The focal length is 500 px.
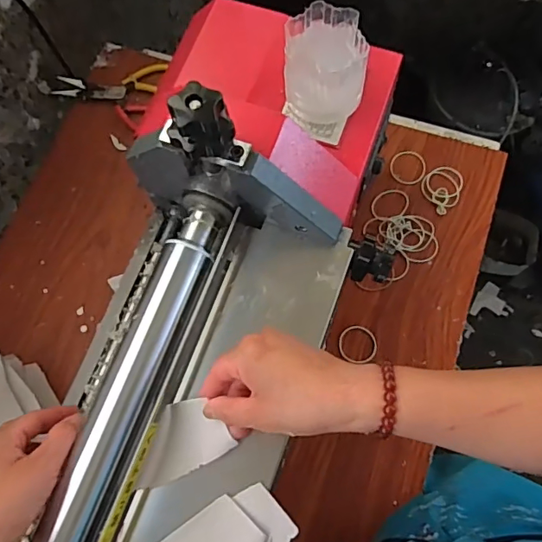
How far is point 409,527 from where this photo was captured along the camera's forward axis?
0.45m

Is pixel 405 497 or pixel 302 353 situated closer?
pixel 302 353

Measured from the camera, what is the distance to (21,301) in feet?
2.14

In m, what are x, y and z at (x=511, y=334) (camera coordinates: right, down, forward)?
(0.639, 0.174, 1.293)

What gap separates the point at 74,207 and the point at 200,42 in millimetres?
297

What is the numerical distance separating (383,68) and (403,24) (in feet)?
3.13

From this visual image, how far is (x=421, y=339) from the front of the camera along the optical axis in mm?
609

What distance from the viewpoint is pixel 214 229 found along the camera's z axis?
0.43 meters

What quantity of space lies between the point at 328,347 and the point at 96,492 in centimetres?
32.4

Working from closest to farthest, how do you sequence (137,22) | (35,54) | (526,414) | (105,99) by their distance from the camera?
(526,414)
(105,99)
(35,54)
(137,22)

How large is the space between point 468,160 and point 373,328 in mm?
270

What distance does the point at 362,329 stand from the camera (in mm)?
618

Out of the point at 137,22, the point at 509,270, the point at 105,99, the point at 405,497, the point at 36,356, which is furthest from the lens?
the point at 509,270

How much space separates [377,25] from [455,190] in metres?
0.85

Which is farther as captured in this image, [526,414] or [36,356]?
[36,356]

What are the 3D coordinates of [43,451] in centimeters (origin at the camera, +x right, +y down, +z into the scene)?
(-16.5, 13.3, 36.5)

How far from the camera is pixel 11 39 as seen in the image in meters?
0.76

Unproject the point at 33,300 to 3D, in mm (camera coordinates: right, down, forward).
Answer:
(-303, 41, 652)

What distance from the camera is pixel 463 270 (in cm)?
62.9

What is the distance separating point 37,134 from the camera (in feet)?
2.84

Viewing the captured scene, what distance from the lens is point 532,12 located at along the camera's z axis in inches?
48.39

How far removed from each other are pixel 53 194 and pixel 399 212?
471 millimetres

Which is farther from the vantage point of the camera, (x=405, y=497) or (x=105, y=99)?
(x=105, y=99)
